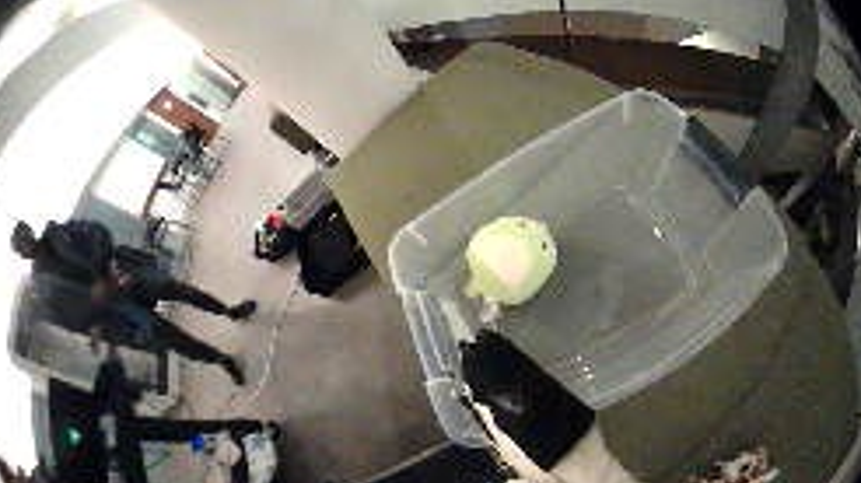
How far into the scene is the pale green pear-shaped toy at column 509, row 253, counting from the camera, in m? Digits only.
0.363

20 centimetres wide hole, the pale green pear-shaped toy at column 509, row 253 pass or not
yes

